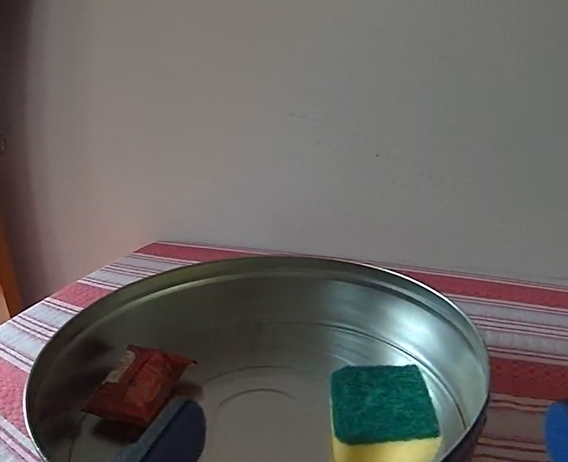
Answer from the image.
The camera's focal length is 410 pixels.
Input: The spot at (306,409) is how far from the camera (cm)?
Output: 23 cm
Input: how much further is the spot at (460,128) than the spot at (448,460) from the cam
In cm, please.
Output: 31 cm
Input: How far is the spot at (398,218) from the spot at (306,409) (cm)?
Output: 30 cm
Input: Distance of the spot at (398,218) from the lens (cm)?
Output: 48 cm
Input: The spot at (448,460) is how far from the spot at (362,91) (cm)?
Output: 42 cm
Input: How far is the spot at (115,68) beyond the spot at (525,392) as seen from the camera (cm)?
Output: 36 cm
